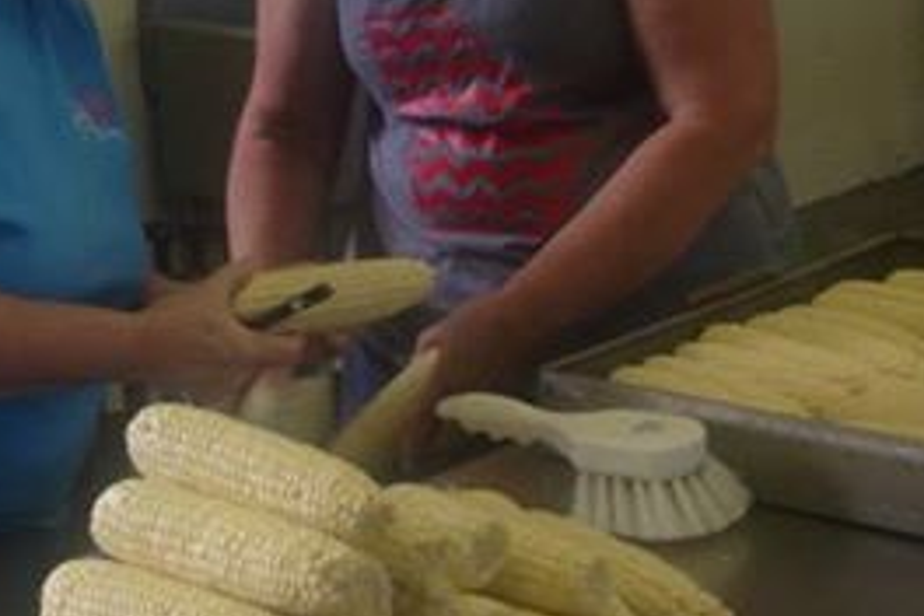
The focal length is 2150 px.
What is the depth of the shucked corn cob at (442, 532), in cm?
121.4
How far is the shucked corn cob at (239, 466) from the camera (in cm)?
120.9
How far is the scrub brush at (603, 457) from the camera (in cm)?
149.7
